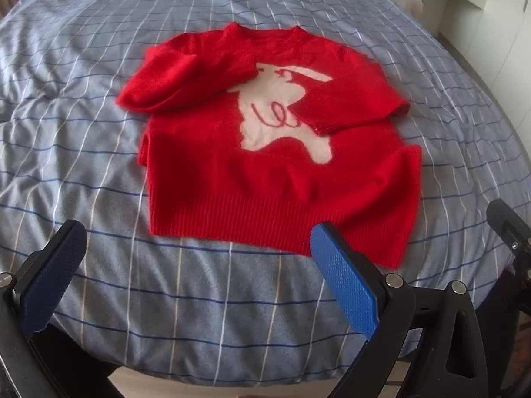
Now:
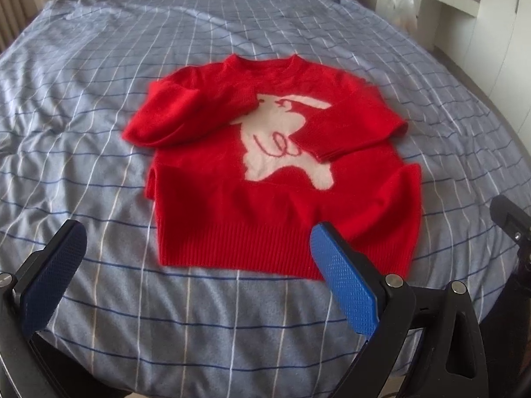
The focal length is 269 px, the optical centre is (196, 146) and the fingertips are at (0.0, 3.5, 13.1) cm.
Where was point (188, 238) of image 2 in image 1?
[181, 207]
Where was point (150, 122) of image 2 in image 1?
[145, 87]
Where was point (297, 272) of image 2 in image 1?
[291, 247]
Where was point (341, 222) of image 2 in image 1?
[338, 198]
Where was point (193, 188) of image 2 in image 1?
[187, 156]
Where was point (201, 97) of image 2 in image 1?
[198, 63]
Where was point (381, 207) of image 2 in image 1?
[379, 186]
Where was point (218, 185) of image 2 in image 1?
[214, 154]
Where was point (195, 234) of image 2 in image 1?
[187, 203]
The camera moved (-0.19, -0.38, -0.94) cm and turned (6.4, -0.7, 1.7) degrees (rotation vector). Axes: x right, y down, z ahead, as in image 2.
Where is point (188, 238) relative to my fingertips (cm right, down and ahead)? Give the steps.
In image 1: (181, 207)
Lens distortion: small
With the camera's turn undone = (181, 207) rotated by (-6.4, 0.7, -1.7) degrees = (186, 240)
Shift in x = 186 − 188 = -2 px, too small to triangulate
Depth by eye ≈ 26.3 cm
Right of the camera ≈ -0.9 cm
Down from the camera ≈ 9.4 cm
From the fingertips = (right, down, depth) − fingertips = (-0.9, 9.4, 26.3) − (0.0, 3.5, 13.1) = (-0.9, 5.9, 13.2) cm
Between the fingers? no
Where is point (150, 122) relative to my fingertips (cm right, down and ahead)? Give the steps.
In image 1: (145, 87)
Lens distortion: small
With the camera's turn undone = (145, 87) rotated by (-6.4, 0.7, -1.7) degrees = (148, 119)
Shift in y = 119 − 122 = -3 px, too small to triangulate
Depth by eye ≈ 36.3 cm
Right of the camera ≈ -6.4 cm
Down from the camera ≈ -3.2 cm
From the fingertips = (right, down, depth) − fingertips = (-6.4, -3.2, 36.3) − (0.0, 3.5, 13.1) = (-6.4, -6.7, 23.2) cm
Between the fingers? no
